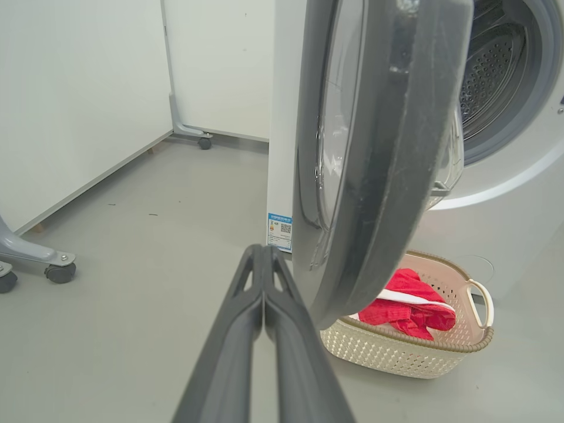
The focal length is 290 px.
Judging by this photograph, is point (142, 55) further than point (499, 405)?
Yes

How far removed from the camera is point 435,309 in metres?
0.52

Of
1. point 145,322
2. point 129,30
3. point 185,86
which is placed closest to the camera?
point 145,322

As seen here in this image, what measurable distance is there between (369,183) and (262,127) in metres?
1.09

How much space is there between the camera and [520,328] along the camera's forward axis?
0.62m

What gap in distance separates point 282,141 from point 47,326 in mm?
600

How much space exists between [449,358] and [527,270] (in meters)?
0.54

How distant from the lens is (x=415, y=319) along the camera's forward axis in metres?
0.53

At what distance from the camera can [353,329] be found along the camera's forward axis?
0.44 m

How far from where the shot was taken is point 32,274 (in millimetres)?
648

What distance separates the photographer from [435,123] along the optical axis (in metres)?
0.10

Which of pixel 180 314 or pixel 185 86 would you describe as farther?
pixel 185 86

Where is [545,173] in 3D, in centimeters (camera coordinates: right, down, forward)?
(43.7, -6.4, 48.2)

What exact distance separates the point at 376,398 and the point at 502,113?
0.51 metres

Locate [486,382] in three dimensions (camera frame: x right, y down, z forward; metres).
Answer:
(0.365, 0.305, 0.522)

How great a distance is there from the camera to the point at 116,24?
2.726 feet

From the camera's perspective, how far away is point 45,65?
665mm

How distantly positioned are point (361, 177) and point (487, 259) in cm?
63.4

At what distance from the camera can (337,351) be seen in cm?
50.6

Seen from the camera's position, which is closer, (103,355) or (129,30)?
(103,355)

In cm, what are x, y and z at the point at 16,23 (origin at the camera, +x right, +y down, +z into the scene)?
(-59.5, -42.3, 57.8)

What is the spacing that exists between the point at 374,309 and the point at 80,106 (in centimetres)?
93.3

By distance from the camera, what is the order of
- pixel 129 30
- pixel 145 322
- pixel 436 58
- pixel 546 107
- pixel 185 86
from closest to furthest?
pixel 436 58 < pixel 546 107 < pixel 145 322 < pixel 129 30 < pixel 185 86
